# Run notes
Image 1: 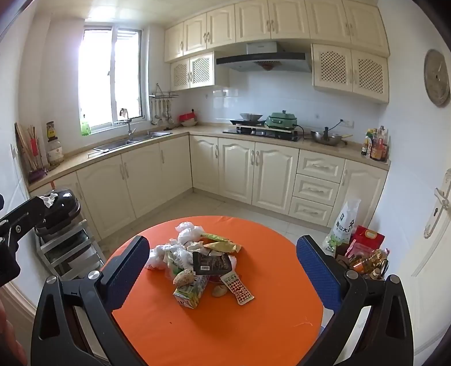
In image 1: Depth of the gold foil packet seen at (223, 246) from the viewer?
40.8cm

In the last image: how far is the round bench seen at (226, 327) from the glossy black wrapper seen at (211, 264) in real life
13.9cm

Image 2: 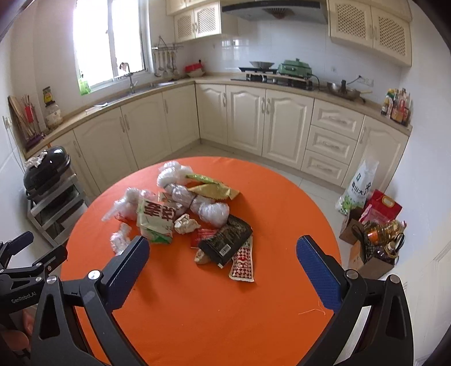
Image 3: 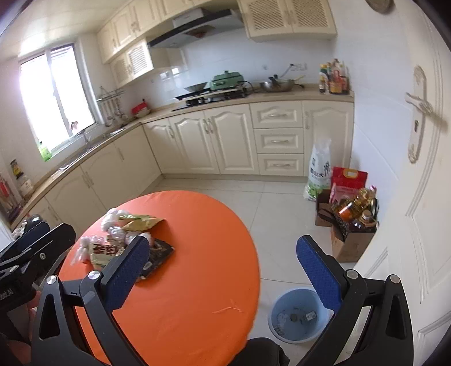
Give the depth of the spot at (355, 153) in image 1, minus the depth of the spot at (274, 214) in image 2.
82.3cm

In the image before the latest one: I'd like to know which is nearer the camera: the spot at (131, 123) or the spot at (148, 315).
The spot at (148, 315)

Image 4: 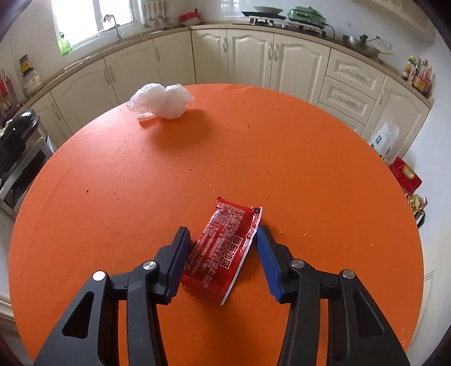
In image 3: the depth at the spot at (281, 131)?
124.5cm

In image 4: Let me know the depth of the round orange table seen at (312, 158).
16.6cm

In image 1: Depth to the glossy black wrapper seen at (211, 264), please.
34.2cm

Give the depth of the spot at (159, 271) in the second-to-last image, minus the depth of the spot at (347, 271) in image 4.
22.6cm

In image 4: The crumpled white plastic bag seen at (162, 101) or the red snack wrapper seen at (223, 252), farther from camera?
The crumpled white plastic bag

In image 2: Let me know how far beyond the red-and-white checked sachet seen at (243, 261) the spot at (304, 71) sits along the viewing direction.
81.9cm

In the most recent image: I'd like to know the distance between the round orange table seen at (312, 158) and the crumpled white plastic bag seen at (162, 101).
18.0cm

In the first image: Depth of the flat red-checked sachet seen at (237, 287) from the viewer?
32.5cm

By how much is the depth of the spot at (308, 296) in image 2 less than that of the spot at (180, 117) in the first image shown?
208.2cm

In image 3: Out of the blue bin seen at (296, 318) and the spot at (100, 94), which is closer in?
The blue bin seen at (296, 318)

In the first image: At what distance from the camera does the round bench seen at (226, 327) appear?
25.0cm

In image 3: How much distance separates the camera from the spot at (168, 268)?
29.4cm

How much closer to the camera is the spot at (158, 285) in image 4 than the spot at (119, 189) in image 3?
140.8cm

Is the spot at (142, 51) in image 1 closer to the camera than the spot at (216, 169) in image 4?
No

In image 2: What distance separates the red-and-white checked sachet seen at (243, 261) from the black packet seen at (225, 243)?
3.8cm

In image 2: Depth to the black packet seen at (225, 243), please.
25.8cm

